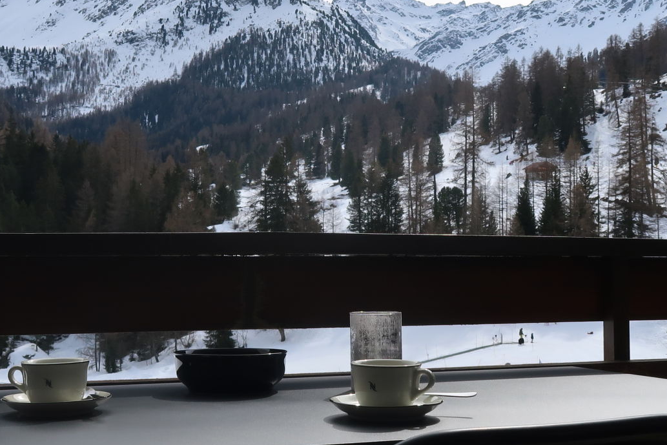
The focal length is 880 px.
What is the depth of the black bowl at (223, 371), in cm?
123.2
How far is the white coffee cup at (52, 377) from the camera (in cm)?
108.0
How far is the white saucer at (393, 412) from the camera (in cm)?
101.1
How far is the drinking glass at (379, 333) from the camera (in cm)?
136.0
